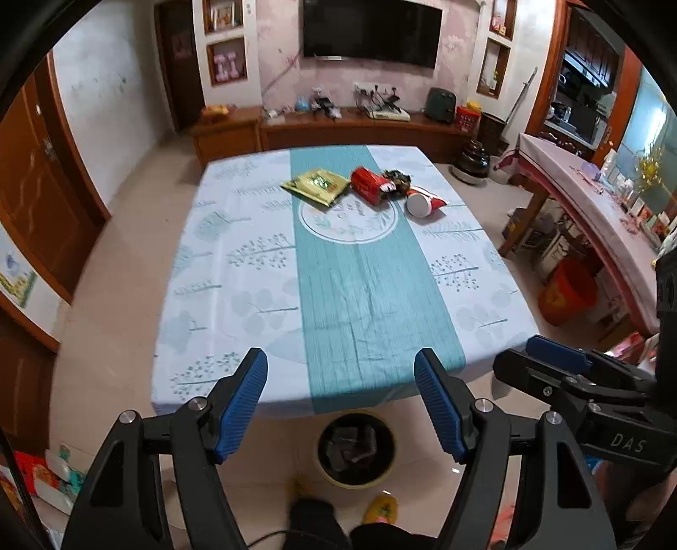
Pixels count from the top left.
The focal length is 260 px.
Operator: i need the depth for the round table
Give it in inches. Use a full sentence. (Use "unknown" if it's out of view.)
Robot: unknown
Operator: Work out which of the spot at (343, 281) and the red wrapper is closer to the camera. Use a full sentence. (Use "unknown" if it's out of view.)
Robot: Comparing how far the spot at (343, 281) and the red wrapper are from the camera, the nearer is the spot at (343, 281).
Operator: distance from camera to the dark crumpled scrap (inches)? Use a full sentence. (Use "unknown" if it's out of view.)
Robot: From the lens, the dark crumpled scrap is about 20.6 inches away.
